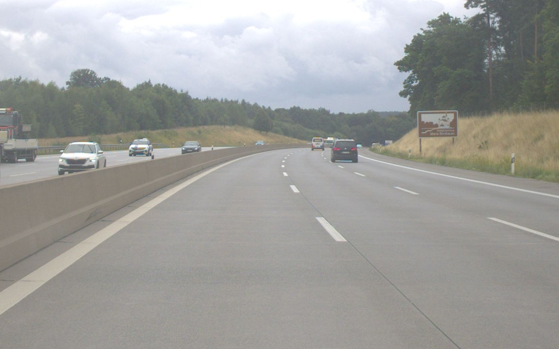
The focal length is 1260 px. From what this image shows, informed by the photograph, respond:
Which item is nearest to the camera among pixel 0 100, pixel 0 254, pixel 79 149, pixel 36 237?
pixel 0 254

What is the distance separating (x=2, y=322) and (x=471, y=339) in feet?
12.6

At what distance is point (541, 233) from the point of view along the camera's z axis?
70.7 ft

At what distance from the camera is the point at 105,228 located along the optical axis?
69.3ft

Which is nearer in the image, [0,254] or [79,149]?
[0,254]

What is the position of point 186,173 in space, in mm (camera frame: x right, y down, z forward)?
(-3369, -58, 45266)

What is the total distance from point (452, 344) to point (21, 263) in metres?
6.72

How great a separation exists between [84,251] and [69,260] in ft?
4.20

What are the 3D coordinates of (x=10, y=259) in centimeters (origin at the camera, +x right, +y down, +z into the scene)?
(-303, 95, 1415)

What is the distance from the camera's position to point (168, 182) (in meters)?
38.5

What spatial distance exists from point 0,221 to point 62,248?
3202 mm

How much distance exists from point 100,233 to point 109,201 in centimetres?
384

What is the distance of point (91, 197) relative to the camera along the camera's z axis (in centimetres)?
2178

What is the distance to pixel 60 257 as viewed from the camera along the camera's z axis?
16.1 m

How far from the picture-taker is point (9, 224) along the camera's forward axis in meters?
14.7

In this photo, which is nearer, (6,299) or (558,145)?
(6,299)

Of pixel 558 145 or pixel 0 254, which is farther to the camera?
pixel 558 145

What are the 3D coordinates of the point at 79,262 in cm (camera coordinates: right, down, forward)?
(-247, 108, 1552)

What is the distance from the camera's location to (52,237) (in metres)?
17.0

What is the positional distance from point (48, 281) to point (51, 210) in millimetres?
4394

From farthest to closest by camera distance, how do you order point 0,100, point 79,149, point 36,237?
point 0,100
point 79,149
point 36,237

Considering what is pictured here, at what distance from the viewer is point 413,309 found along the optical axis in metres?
11.4

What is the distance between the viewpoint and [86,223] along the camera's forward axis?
20.4m
